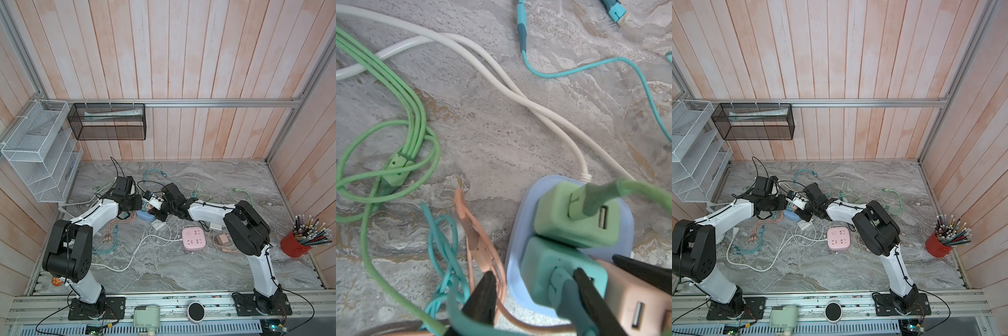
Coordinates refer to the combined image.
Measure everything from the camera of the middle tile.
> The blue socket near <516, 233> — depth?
It's 13.6 cm away.
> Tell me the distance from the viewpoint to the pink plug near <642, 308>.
Approximately 8.5 cm.
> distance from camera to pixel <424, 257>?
Somewhere near 16.2 cm.
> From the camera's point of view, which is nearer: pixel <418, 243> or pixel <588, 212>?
It's pixel <588, 212>.
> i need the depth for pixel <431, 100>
About 17.9 cm from the camera.
